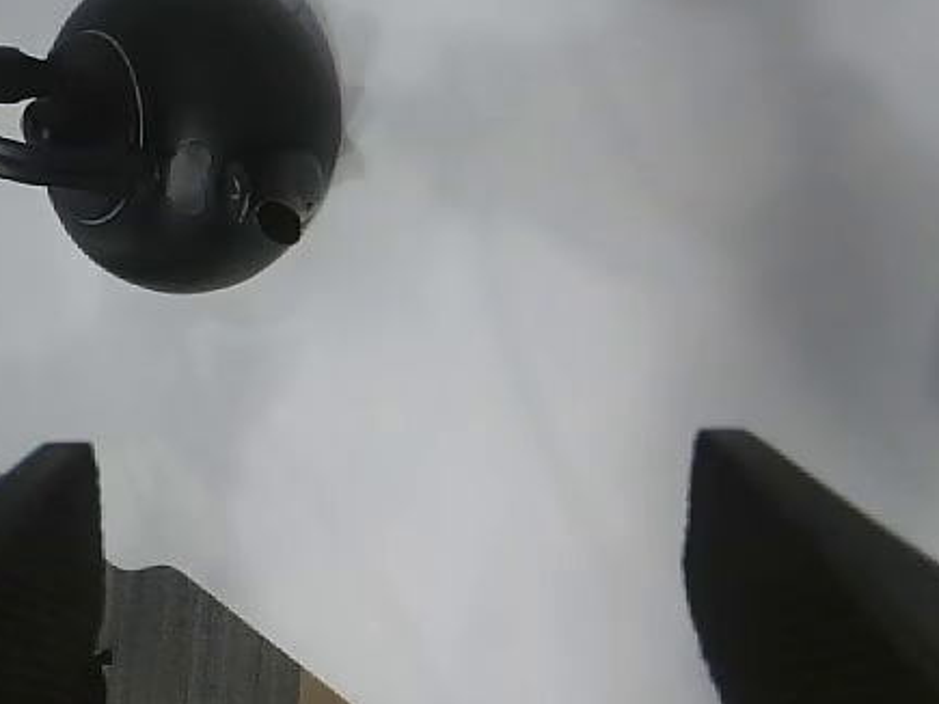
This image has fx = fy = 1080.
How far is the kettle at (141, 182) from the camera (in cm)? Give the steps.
Actual span ≈ 11.9 cm
Edges: (80, 2), (179, 292)
Span in pixels = √((179 - 80)² + (292 - 2)²) = 306 px
Distance = focal length × actual span / span in pixels = 1080 × 11.9 / 306 = 42.0 cm
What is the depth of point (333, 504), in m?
0.42
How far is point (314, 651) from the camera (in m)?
0.42
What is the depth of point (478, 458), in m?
0.38
